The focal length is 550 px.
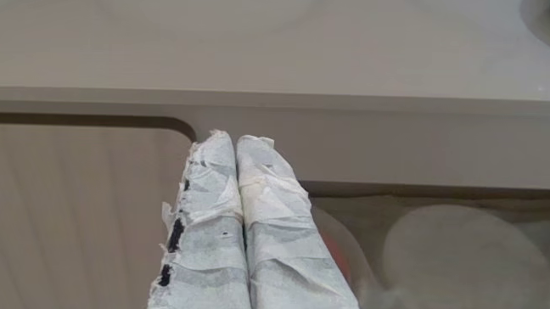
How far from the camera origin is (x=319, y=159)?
0.48 metres

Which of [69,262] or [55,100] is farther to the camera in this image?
[69,262]

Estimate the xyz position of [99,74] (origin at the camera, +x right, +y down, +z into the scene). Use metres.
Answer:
(-0.141, -0.065, 0.431)

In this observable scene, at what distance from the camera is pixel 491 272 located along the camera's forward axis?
2.821 feet

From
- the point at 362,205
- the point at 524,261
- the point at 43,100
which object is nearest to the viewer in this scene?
the point at 43,100

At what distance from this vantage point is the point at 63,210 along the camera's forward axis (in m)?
0.49

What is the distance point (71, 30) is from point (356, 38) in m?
0.25

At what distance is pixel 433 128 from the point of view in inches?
18.31

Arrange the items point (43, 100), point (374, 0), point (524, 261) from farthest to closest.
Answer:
point (524, 261) > point (374, 0) > point (43, 100)

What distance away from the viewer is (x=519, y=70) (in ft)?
1.58

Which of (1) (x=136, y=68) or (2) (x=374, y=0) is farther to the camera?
(2) (x=374, y=0)

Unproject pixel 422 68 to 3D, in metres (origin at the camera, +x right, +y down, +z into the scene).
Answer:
(0.115, -0.068, 0.472)

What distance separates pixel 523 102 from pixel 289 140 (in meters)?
0.18

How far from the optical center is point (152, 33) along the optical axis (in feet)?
1.59

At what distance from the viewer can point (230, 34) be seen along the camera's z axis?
491mm

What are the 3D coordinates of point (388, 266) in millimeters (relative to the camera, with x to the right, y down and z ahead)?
(164, 166, 848)

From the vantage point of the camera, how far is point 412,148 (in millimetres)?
481

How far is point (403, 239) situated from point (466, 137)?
1.446 ft

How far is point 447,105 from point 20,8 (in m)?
0.39

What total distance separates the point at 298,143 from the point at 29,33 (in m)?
0.26

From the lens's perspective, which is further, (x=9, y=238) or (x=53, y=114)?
(x=9, y=238)

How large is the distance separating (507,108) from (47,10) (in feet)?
1.33

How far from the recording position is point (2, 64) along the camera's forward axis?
0.43 meters
